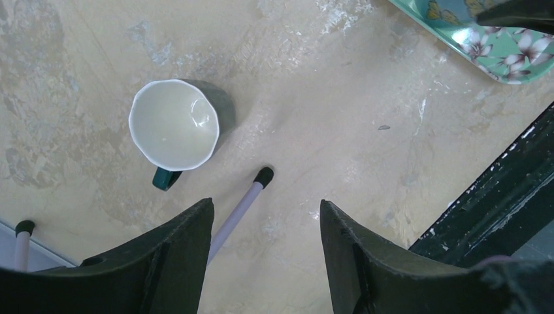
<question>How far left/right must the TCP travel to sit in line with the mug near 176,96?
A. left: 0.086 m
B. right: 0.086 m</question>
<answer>A.</answer>
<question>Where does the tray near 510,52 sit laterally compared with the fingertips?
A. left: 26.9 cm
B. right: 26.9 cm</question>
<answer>B.</answer>
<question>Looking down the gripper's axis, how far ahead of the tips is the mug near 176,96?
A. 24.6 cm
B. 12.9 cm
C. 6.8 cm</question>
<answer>B.</answer>
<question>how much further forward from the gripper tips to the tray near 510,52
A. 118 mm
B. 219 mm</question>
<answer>B.</answer>
